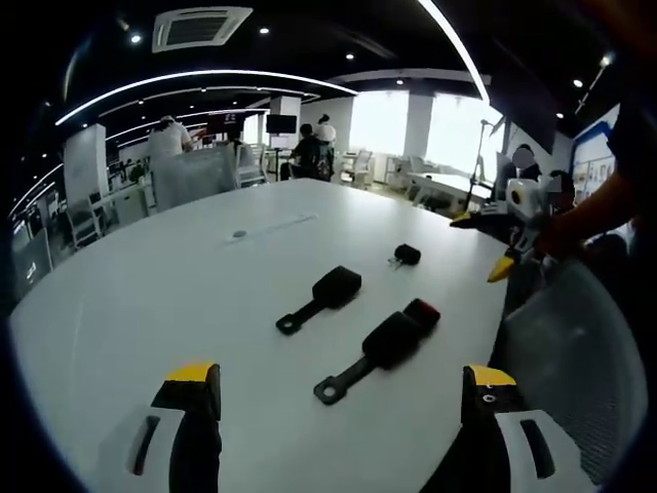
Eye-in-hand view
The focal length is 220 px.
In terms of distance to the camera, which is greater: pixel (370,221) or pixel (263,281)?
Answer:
Pixel (370,221)
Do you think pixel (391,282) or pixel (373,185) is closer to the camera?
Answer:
Pixel (391,282)
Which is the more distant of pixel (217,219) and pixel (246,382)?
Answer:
Pixel (217,219)
